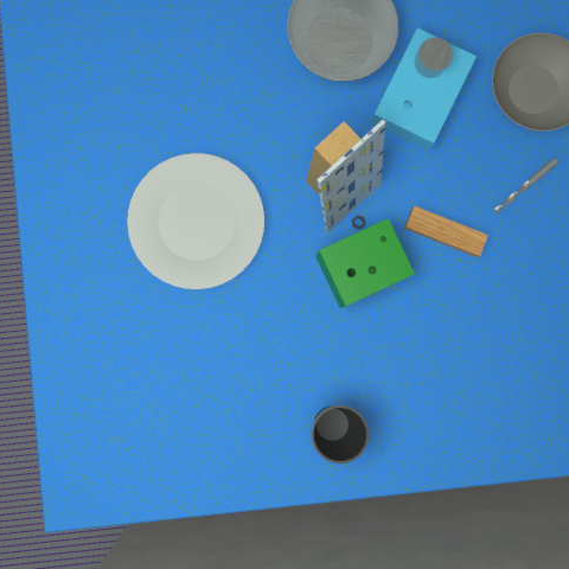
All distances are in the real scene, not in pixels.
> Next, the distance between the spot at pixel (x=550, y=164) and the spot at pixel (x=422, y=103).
189 millimetres
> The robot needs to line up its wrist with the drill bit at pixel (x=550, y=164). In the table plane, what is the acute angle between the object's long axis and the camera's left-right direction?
40 deg
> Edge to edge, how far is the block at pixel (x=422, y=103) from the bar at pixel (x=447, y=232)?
79 millimetres
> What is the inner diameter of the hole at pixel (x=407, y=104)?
11 millimetres
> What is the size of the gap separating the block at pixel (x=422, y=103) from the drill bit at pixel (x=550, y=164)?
114 millimetres
